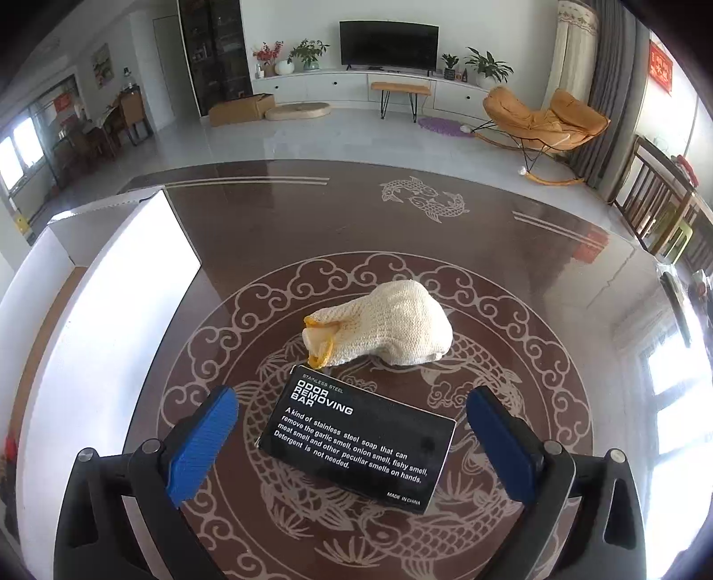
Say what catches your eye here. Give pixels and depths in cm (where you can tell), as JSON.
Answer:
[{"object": "cream knitted glove", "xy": [383, 325], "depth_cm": 16.9}, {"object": "open white cardboard box", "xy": [116, 285], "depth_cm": 15.0}, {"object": "round glass table", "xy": [512, 276]}, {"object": "black box", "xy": [356, 439], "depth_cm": 13.6}, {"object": "orange lounge chair", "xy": [543, 120], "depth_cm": 102.2}]

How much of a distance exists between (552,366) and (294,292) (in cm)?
23.8

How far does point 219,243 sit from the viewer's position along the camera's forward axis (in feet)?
0.919

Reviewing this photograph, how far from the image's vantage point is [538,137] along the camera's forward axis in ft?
3.508

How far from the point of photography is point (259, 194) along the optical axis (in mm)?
334

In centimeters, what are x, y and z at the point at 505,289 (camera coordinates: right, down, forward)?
(15.0, -2.0, 23.4)

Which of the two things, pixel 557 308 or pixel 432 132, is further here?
pixel 432 132

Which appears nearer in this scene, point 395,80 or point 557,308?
point 557,308

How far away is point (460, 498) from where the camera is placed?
14.0 centimetres

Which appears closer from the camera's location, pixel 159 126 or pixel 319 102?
pixel 319 102

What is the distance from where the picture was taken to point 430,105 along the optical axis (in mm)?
1870

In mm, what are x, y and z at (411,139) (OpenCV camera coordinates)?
(440, -1195, 1630)

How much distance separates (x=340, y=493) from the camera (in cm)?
14.7

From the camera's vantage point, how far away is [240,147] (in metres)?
1.717

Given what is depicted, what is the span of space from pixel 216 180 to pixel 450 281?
0.386 metres

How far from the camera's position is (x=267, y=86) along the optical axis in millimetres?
1992

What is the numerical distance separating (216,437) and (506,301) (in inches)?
9.74

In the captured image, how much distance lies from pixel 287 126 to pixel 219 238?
2.165 meters
